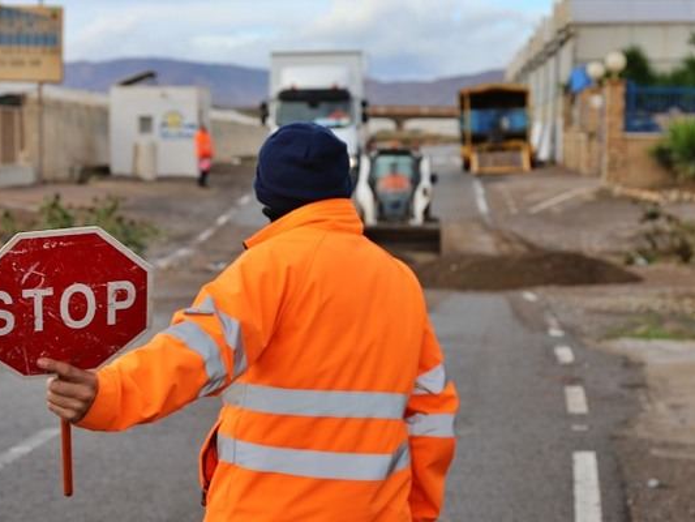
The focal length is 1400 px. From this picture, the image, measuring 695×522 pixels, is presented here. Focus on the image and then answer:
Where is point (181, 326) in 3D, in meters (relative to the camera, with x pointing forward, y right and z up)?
(3.20, -0.38, -0.15)

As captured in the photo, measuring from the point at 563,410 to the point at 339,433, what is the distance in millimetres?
6508

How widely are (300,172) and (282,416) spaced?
0.61 metres

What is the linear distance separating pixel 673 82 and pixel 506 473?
39414 millimetres

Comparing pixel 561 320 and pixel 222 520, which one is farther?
pixel 561 320

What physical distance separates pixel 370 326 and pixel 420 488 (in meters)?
0.53

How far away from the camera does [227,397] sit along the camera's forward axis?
11.4 ft

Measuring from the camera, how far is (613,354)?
12553mm

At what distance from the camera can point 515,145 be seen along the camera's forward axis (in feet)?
154

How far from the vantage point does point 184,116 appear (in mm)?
44214

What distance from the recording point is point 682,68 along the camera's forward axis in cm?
4663

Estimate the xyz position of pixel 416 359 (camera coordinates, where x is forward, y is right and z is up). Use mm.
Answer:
(3569, 177, -252)

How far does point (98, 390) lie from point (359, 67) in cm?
3666

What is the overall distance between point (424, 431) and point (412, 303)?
0.35 meters

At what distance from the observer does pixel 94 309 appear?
340cm

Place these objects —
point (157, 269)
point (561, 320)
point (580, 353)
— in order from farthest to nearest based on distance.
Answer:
1. point (157, 269)
2. point (561, 320)
3. point (580, 353)

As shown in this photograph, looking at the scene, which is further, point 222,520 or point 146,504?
point 146,504

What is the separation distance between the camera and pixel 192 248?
82.7 ft

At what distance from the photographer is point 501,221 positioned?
30341 mm

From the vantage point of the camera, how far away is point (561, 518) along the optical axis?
268 inches

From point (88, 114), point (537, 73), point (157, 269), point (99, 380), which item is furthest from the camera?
point (537, 73)

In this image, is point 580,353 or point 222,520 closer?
point 222,520

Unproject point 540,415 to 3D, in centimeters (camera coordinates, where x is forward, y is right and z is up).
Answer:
(951, 132, -105)
